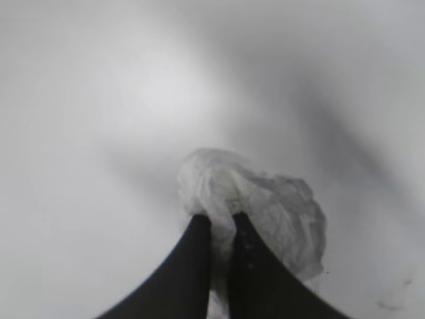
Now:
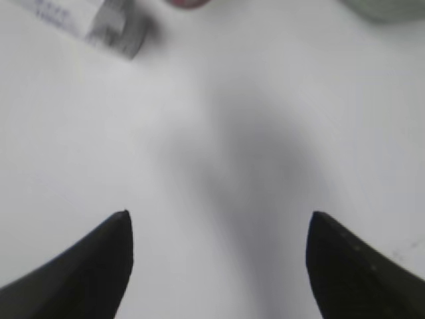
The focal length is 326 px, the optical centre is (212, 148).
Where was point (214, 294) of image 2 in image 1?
out of view
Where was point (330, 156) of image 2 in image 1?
[223, 136]
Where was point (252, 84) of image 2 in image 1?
[35, 51]
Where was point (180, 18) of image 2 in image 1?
out of view
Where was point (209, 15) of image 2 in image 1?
out of view
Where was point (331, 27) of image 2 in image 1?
out of view
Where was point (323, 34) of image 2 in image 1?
out of view
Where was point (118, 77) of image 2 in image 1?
out of view
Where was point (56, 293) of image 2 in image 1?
on the gripper
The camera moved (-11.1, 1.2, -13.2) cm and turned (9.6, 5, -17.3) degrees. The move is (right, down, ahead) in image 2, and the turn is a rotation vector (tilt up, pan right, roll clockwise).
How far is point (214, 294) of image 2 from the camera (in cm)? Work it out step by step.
Match in image 1: out of view, so can't triangulate
Depth by eye: about 27.7 cm
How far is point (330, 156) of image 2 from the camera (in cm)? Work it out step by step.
Match in image 1: (223, 136)
Lens distortion: small
Corrected for the turn = (223, 136) rotated by (-9.6, -5, 17.3) degrees = (190, 190)
Disparity in x = 190 - 330 = -140 px
Pixels from centre = 190 - 212 = -22 px
Depth = (focal length * move right - pixels from centre * move ahead) / disparity = (326 * (-11.1) - (-22) * (-13.2)) / (-140) = (-3618.6 - 290.4) / (-140) = -3909 / (-140) = 27.9 cm
